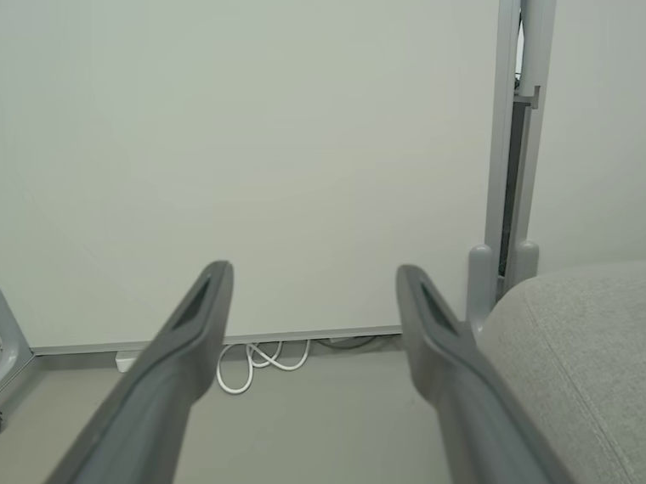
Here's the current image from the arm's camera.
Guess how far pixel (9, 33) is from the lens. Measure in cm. ~61.7 centimetres
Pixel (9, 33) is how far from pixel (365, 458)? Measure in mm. ~855 millimetres
